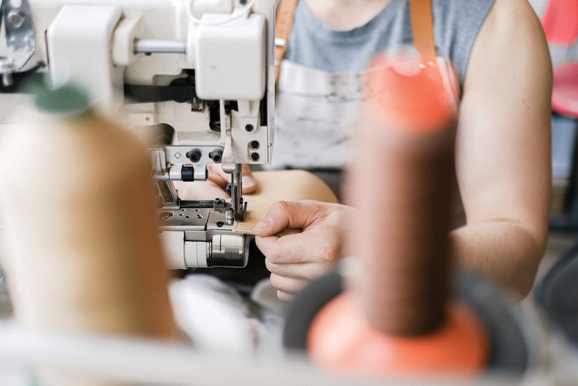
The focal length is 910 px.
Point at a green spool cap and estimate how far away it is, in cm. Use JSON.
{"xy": [61, 99], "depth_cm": 46.2}
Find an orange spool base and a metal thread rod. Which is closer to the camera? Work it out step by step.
Orange spool base: pixel (395, 353), depth ≈ 44.9 cm
Metal thread rod: pixel (159, 46), depth ≈ 90.7 cm
Comparison: 44.9 < 90.7
Closer to the camera: orange spool base
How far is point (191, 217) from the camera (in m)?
1.083
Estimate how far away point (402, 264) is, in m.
0.432
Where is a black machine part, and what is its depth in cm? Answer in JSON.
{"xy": [467, 290], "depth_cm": 48.9}
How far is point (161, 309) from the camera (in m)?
0.505
